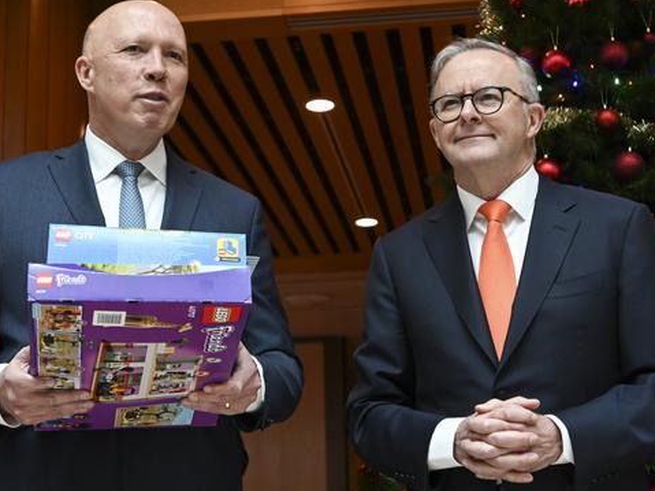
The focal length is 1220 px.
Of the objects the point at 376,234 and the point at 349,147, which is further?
the point at 376,234

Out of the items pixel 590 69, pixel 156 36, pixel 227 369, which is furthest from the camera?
pixel 590 69

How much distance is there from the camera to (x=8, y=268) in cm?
236

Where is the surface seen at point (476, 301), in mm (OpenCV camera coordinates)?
(302, 114, 2479)

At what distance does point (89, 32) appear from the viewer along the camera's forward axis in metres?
2.69

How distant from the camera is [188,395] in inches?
82.9

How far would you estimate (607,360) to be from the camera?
2.44m

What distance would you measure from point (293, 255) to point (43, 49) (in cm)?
574

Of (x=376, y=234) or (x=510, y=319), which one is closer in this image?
(x=510, y=319)

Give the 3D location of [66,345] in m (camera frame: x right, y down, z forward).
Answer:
(-0.42, 0.16, 1.94)

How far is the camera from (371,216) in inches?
401

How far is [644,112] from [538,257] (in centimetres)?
149

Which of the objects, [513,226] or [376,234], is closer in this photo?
[513,226]

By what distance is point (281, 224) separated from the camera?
1040 centimetres

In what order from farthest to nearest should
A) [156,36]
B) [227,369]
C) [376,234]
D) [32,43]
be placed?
[376,234] → [32,43] → [156,36] → [227,369]

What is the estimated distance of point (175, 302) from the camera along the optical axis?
191cm

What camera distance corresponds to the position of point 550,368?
2.40 metres

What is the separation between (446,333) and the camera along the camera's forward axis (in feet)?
8.13

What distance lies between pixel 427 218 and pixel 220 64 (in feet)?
14.4

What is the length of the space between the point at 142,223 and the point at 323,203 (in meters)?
7.29

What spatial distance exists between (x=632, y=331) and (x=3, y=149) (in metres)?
4.00

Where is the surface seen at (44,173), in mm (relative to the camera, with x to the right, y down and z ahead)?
(-583, -149, 2495)

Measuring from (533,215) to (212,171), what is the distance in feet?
21.7
